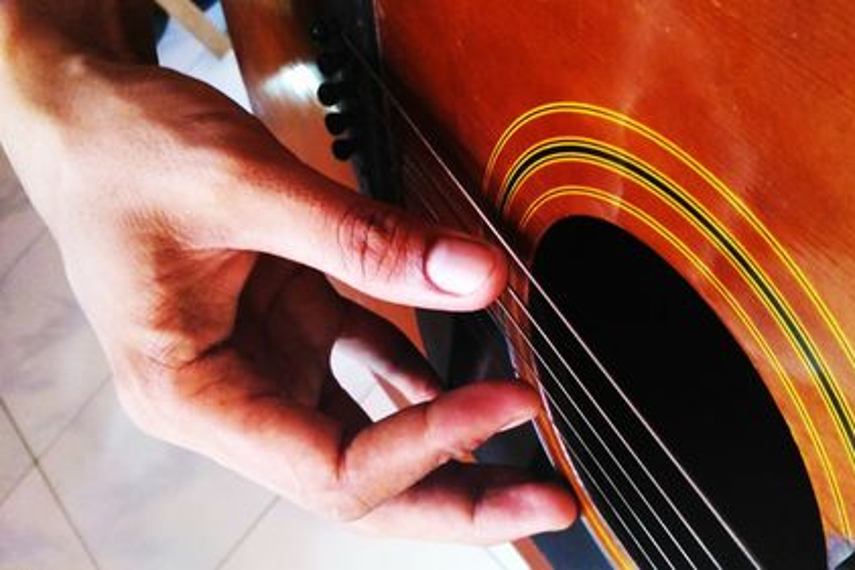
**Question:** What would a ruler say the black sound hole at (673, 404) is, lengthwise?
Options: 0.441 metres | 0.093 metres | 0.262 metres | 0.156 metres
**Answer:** 0.093 metres

